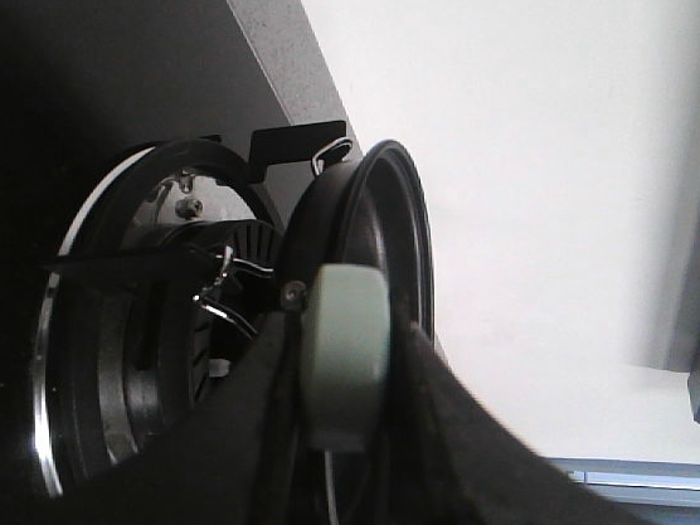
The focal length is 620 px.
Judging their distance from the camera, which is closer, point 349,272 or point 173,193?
point 349,272

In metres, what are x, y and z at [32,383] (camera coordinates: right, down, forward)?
(-0.094, 0.036, 0.187)

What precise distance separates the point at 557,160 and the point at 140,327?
40.9 cm

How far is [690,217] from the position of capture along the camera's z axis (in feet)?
1.841

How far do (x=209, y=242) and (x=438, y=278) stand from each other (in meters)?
0.513

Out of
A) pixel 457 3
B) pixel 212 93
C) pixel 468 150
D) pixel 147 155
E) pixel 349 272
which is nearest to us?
pixel 349 272

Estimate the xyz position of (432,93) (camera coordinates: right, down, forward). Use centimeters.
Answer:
(6.4, -13.1, 47.7)

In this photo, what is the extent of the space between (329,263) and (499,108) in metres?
0.360

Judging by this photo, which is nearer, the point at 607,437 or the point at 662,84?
the point at 662,84

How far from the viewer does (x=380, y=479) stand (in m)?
0.111

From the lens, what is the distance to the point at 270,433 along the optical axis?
0.249 ft

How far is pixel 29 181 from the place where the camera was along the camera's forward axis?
0.626 feet

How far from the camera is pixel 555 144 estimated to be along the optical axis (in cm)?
50.7

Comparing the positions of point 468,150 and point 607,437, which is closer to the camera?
point 468,150

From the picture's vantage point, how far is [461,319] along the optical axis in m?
0.799

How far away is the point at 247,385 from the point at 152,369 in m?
0.138

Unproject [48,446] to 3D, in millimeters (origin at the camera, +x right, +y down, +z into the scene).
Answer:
(-89, 54, 189)

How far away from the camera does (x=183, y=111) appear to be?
0.900 ft

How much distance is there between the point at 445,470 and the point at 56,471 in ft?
0.531

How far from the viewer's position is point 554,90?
45.7cm

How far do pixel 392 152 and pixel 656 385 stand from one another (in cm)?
77.9

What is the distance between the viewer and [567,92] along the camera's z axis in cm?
45.7

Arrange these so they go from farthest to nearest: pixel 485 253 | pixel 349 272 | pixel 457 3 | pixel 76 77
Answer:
pixel 485 253, pixel 457 3, pixel 76 77, pixel 349 272
